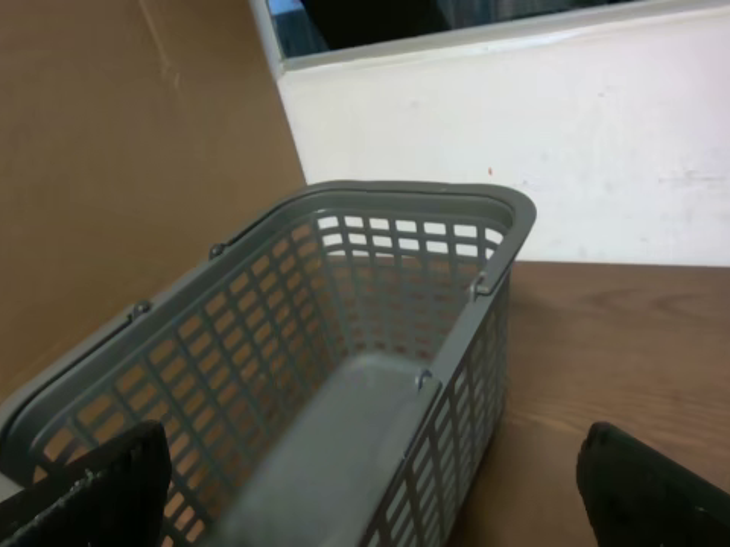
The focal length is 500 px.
Along the viewing direction, how far away is the spot at pixel <729, 328> in centimetres?
~62.7 cm
I'd like the distance from the camera to the spot at pixel <520, 131>. [centimetres]
~73.9 cm
Roughly how far is the spot at pixel <598, 363> from the spot at pixel <697, 46> in the actual scene in centimetres?
~41.1 cm
Depth-wise, how much farther is the spot at pixel <181, 201> than the spot at pixel <460, 239> in centimetres?
~14.8 cm
